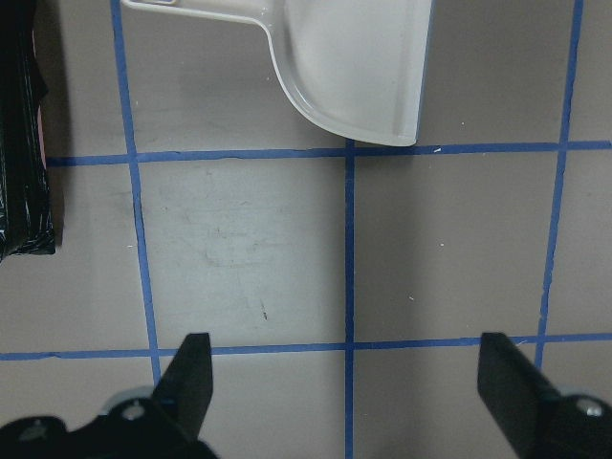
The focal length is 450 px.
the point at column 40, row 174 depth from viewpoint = 463 millimetres.
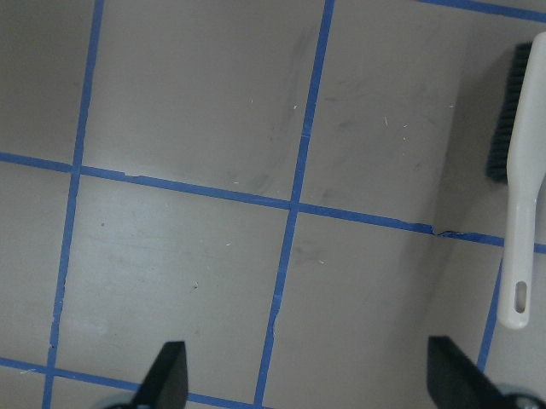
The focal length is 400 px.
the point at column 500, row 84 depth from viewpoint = 414 millimetres.
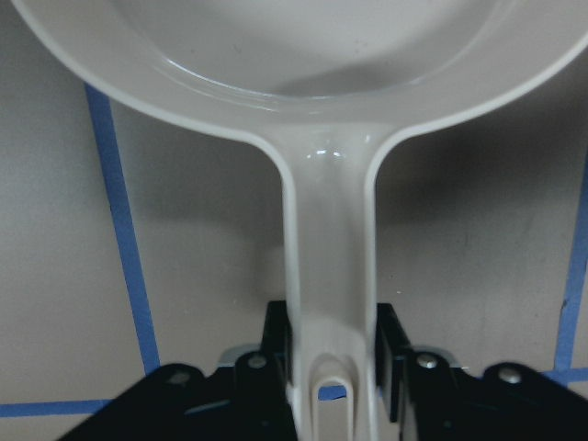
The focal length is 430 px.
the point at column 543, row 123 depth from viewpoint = 207 millimetres.
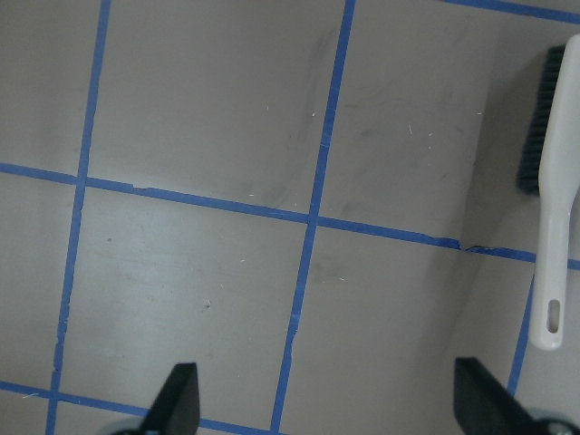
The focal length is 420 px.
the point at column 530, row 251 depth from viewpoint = 429 millimetres.
